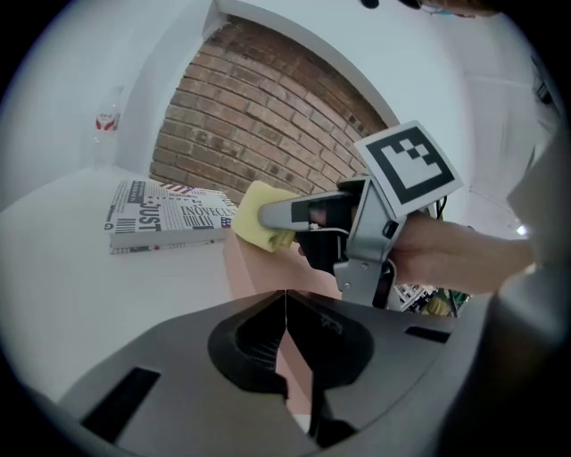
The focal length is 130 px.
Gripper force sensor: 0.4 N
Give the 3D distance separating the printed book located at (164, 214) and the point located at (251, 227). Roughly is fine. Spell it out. one hundred forty-six millimetres
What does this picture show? A fisheye view from a gripper shows a hand in a handheld device holding a yellow sponge-like object above a pink block on a white surface, with a box or book covered in newspaper-style print and a brick wall behind.
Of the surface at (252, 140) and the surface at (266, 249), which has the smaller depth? the surface at (266, 249)
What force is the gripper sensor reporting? The gripper force sensor reports 0.4 N.
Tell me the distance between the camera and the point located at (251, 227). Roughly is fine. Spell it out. one hundred sixty-seven millimetres
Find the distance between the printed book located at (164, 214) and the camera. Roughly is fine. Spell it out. one hundred sixty-nine millimetres
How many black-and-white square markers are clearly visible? There is one black-and-white square marker.
